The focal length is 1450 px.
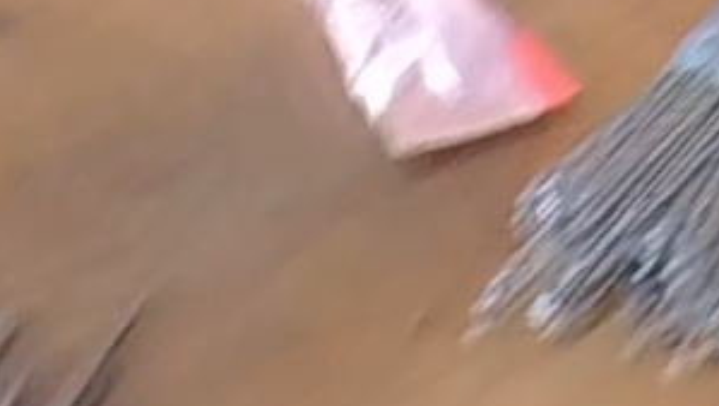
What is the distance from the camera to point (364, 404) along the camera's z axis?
1.050 feet

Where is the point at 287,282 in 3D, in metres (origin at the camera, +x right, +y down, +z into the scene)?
(-0.017, 0.019, 0.341)

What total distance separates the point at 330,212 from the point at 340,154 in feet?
0.06

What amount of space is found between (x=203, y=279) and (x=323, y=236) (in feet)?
0.10

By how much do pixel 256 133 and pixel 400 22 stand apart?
0.05 meters

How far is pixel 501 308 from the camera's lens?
0.33 m

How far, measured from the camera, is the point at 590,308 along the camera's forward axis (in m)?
0.33

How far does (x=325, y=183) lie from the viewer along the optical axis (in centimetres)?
36.2

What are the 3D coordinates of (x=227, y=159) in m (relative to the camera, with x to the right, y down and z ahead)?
(-0.033, -0.011, 0.367)

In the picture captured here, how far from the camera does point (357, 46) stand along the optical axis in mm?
378

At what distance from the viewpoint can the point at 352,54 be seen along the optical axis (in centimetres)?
37.8

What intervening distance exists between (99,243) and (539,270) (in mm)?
104

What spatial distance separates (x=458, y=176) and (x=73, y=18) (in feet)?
0.39

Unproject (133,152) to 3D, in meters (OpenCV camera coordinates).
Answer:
(-0.057, -0.013, 0.367)

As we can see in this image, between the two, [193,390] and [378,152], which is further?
[378,152]

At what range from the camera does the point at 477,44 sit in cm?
37.2

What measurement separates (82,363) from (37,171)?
59mm

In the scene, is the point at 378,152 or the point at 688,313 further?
the point at 378,152

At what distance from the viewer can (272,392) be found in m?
0.32

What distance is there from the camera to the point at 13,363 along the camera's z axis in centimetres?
32.3
